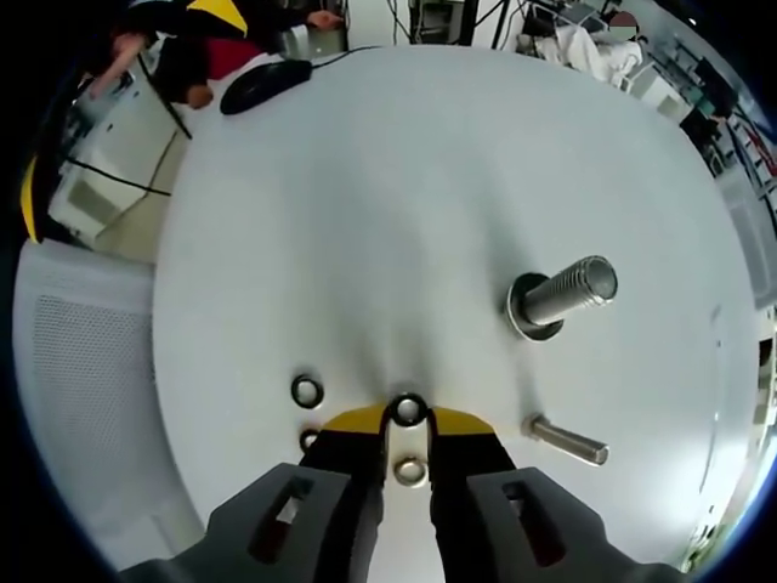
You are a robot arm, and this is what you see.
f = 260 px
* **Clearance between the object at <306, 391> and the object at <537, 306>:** 9.7cm
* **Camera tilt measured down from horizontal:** 75 deg
